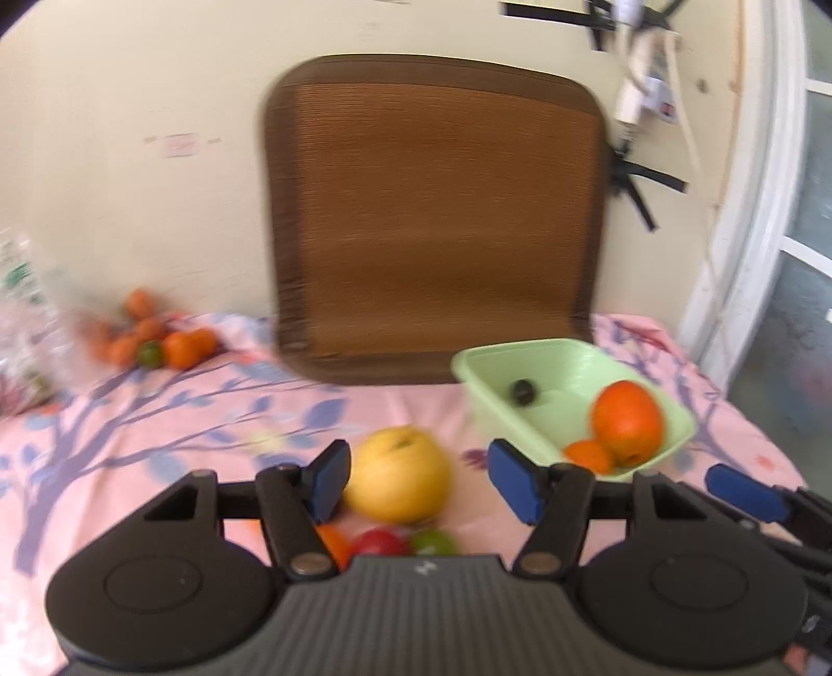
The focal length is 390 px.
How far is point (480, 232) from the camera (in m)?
0.400
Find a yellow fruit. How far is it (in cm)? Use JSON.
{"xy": [400, 477], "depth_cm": 20.1}
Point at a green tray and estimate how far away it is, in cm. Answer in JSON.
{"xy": [567, 372], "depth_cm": 38.6}
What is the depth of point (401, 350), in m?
0.411
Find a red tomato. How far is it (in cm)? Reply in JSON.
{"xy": [379, 541], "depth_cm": 18.3}
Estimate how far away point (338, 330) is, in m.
0.416
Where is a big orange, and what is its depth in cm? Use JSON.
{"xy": [628, 423], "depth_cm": 26.4}
